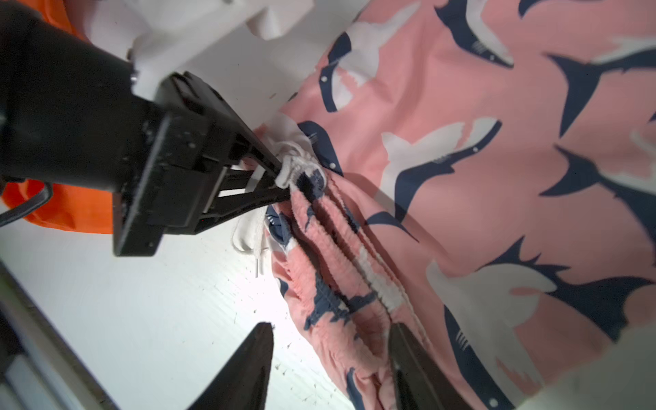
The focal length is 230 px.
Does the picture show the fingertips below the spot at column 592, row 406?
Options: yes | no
no

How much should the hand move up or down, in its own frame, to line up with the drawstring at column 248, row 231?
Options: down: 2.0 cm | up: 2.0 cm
down: 2.0 cm

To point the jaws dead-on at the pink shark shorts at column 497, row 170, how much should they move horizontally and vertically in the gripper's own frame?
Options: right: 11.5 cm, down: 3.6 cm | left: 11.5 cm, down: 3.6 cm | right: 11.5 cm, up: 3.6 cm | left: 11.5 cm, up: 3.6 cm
right: 11.5 cm, up: 3.6 cm

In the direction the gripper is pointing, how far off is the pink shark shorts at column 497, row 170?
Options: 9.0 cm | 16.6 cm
9.0 cm

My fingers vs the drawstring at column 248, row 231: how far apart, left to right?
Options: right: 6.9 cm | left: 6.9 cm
left: 6.9 cm

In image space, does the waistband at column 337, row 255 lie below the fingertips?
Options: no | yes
no

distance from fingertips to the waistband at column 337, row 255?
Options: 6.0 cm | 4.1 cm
6.0 cm

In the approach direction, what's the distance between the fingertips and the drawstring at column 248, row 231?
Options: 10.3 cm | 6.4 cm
10.3 cm

